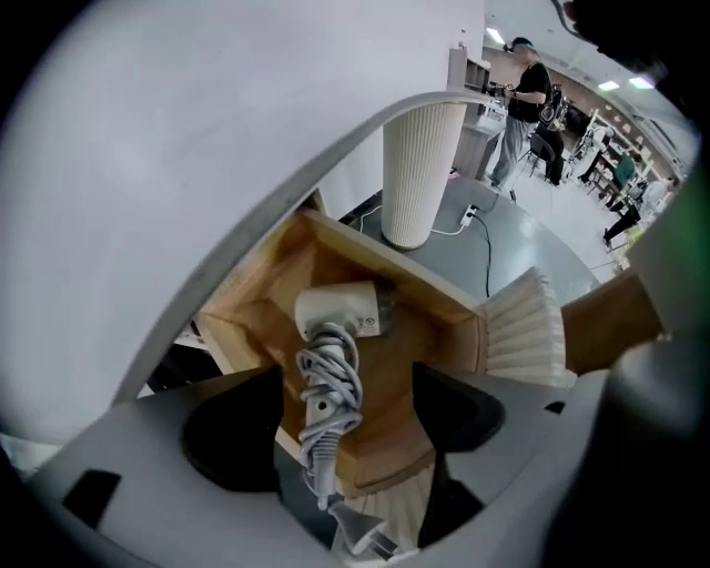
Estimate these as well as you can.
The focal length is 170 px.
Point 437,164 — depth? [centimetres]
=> Approximately 43.5 cm.
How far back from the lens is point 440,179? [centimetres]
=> Approximately 49.1 cm.
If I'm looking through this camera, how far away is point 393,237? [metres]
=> Approximately 0.760 m.
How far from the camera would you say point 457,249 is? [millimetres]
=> Approximately 782 mm.
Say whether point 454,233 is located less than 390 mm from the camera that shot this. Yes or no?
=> No.
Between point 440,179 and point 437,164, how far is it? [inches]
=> Approximately 2.7 in.
